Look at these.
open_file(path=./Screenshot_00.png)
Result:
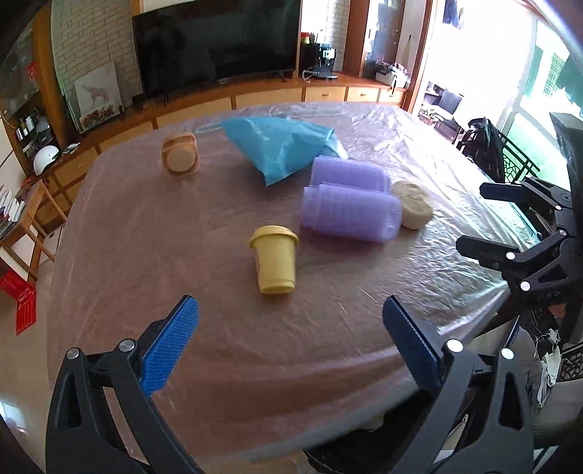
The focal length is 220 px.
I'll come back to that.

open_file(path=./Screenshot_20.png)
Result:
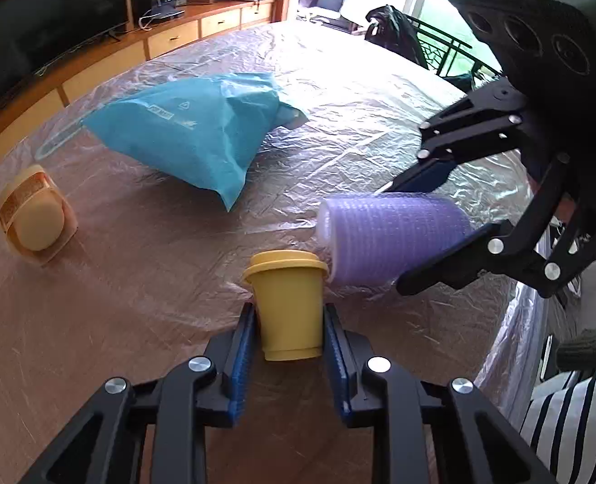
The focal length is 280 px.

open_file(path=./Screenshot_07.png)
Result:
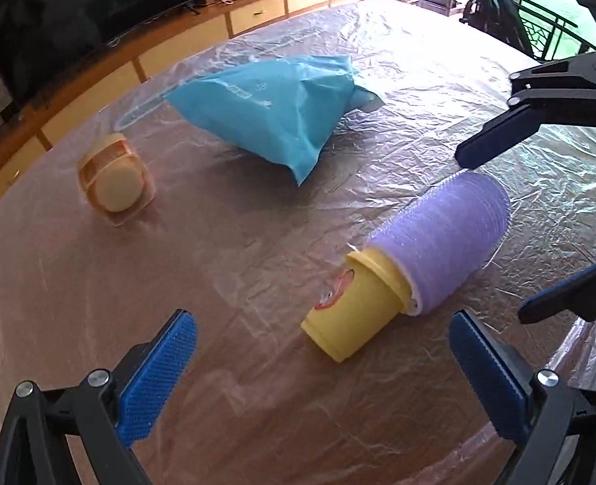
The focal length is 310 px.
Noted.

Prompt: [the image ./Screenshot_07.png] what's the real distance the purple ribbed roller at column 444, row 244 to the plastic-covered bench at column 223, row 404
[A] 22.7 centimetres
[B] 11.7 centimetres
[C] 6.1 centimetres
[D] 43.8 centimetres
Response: B

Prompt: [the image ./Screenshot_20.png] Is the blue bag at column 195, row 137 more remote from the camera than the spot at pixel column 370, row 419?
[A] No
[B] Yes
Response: B

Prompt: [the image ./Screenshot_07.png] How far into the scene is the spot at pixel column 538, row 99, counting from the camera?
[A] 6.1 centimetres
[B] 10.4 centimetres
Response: B

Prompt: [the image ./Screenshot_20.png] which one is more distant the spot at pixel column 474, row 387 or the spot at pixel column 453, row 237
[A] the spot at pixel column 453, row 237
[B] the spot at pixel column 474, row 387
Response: A

